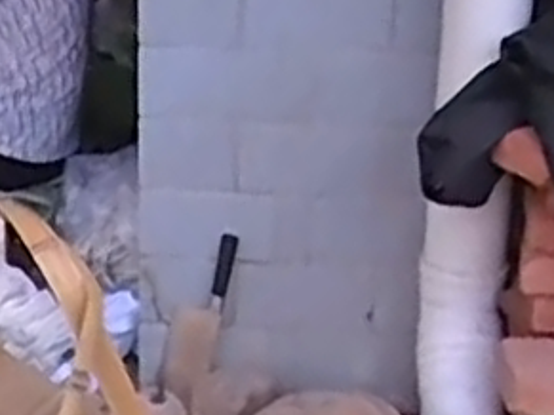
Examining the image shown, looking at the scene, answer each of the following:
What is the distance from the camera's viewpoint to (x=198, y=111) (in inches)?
66.77

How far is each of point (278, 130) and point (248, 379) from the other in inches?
15.08

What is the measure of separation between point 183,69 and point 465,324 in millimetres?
534

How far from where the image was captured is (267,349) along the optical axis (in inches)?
71.61

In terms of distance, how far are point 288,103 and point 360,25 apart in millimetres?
150

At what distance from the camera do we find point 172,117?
170.1cm

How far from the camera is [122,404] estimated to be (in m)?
1.28

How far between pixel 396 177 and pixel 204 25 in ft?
1.15

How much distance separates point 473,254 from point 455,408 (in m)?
0.21

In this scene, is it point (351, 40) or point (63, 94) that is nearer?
point (351, 40)

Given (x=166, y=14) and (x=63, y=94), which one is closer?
(x=166, y=14)

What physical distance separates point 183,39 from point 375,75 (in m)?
0.28

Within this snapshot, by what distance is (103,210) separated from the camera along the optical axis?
203.1 cm

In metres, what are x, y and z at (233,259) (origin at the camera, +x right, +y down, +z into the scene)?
(-0.067, 0.080, 1.770)

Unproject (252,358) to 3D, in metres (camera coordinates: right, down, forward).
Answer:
(-0.040, 0.238, 1.824)

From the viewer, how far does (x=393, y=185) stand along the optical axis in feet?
5.50

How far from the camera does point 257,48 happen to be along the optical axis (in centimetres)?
168.3

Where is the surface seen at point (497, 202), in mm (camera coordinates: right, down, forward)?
(297, -6, 1602)

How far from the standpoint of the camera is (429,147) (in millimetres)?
1486

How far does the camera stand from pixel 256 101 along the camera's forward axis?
1688 mm
